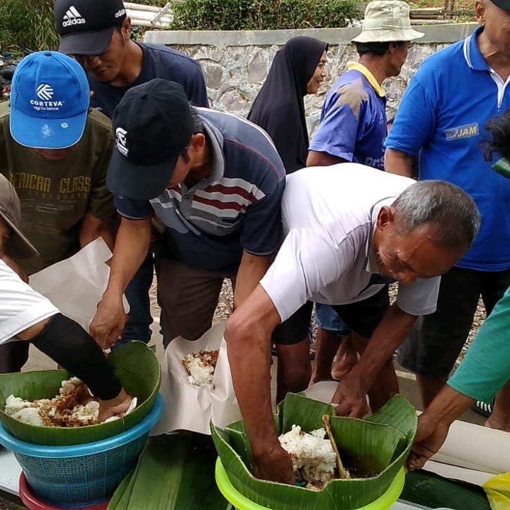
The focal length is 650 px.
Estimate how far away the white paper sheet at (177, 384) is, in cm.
193.7
